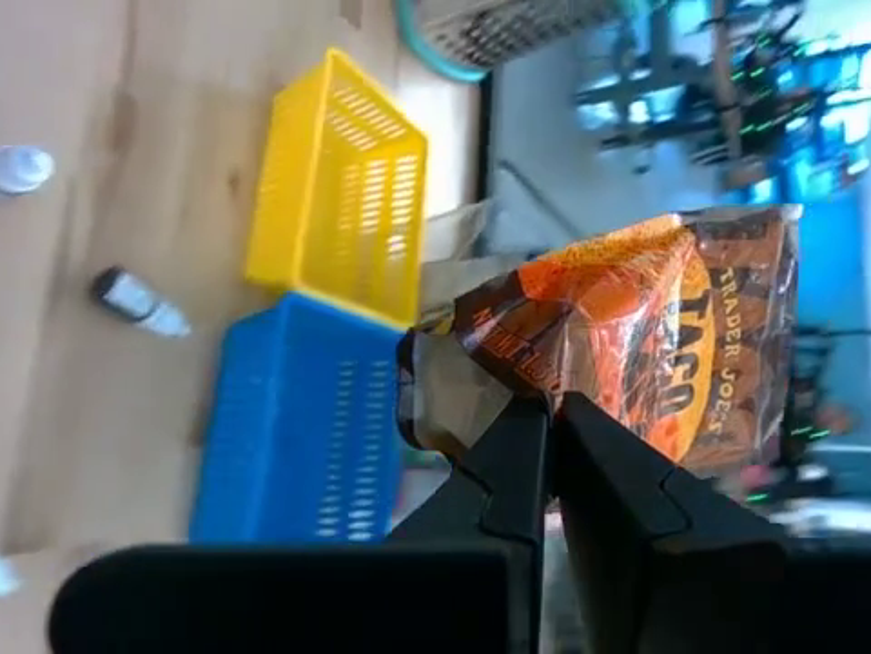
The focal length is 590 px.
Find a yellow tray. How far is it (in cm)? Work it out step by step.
Pixel: (336, 233)
Edges: (263, 170), (421, 198)
Apparent span = sqrt((421 - 263)^2 + (198 - 170)^2) = 160 px
Real span ≈ 11.2 cm
Depth = focal length * real span / apparent span = 590 * 11.2 / 160 = 41.3 cm
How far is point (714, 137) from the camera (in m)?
3.761
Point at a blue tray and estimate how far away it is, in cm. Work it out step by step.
Pixel: (300, 462)
Edges: (213, 411), (397, 444)
Apparent span = sqrt((397 - 213)^2 + (444 - 411)^2) = 187 px
Real span ≈ 11.4 cm
Depth = focal length * real span / apparent span = 590 * 11.4 / 187 = 36.0 cm
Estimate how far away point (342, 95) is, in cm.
38.0
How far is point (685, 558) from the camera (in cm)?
4.9
